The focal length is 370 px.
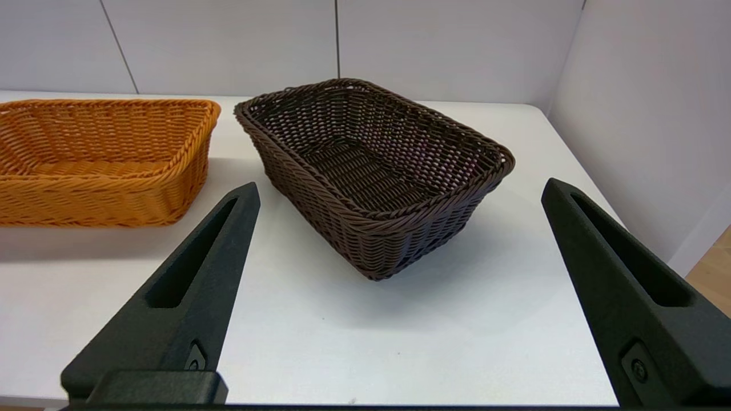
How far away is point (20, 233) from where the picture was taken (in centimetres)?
37.5

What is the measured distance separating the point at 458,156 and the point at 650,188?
0.740ft

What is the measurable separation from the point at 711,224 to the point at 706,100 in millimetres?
115

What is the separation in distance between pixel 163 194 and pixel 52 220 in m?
0.13

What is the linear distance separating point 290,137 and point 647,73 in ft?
1.37

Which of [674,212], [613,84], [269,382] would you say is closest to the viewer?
[269,382]

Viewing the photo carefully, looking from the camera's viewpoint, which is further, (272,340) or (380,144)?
(380,144)

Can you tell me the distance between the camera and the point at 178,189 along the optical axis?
0.37m

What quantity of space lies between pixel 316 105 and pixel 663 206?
1.332 ft

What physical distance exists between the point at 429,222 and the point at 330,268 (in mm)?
108

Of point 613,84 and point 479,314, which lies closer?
point 479,314

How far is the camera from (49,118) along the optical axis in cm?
46.2

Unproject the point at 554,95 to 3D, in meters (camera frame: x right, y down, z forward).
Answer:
(0.322, -0.192, 0.628)

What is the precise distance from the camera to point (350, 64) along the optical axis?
0.62 meters

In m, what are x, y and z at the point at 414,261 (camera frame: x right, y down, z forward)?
(0.041, 0.046, 0.316)

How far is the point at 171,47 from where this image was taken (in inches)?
24.21

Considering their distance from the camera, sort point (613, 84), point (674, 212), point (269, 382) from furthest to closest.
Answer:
point (613, 84)
point (674, 212)
point (269, 382)

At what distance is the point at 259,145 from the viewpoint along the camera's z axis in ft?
1.22

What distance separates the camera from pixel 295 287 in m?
0.32

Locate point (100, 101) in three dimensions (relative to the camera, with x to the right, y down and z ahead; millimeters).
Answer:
(-327, -131, 450)

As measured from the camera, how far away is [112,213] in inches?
14.33

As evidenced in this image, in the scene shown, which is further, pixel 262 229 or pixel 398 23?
pixel 398 23

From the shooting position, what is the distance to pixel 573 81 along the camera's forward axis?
1.876 feet
